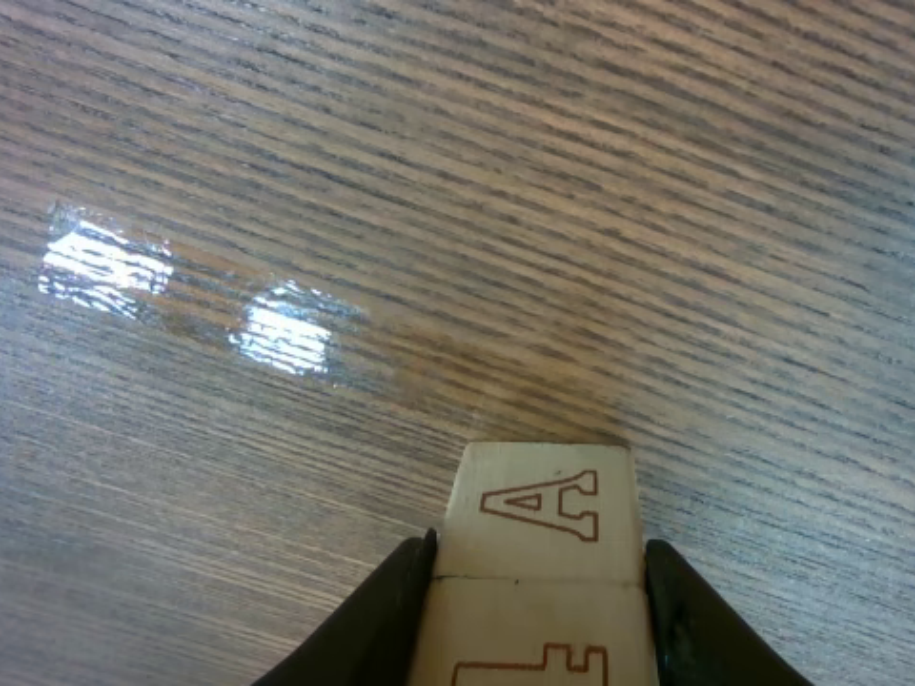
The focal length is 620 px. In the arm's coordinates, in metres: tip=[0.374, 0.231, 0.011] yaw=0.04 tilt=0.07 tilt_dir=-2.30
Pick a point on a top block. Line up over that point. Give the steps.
Top block: at (540, 524)
Going straight down, the gripper lands at: (542, 478)
Gap right in the picture ≈ 0.001 m
Gap up in the picture ≈ 0.009 m, ignoring height (the point only appears below the landing spot because of the viewpoint)
Picture right, in the arm's axes = (cos(yaw), sin(yaw)) = (cos(0.04), sin(0.04)) = (0.999, 0.040)
Picture up, in the arm's axes = (-sin(yaw), cos(yaw)) = (-0.040, 0.999)
Move = gap right * picture right + gap up * picture up = 0.001 * (0.999, 0.040) + 0.009 * (-0.040, 0.999) = (0.001, 0.009) m
Target = tip + move = (0.374, 0.231) + (0.001, 0.009) = (0.375, 0.240) m
Length of the move = sqrt(0.001^2 + 0.009^2) = 0.009 m
Lined up already (within 0.02 m)? 0.009 < 0.02, so yes
